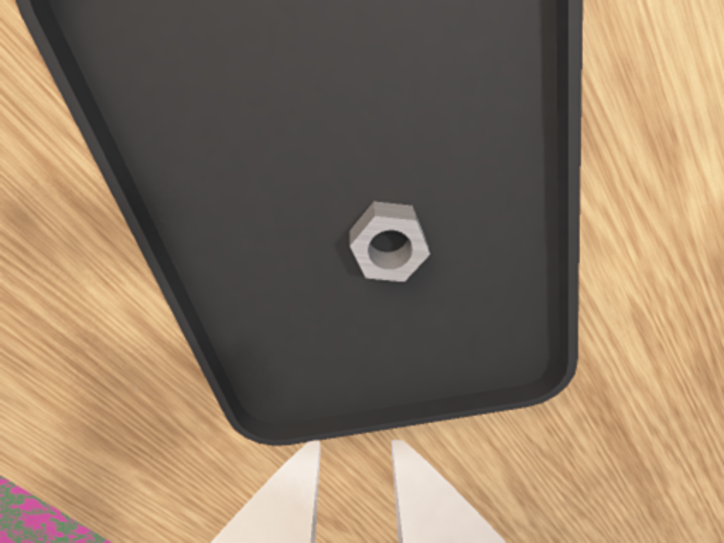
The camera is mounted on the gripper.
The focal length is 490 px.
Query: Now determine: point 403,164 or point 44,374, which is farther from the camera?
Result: point 44,374
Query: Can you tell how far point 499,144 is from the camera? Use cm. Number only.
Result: 21.6
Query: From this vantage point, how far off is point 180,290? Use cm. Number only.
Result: 24.6
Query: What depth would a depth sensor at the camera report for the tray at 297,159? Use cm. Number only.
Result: 21.8
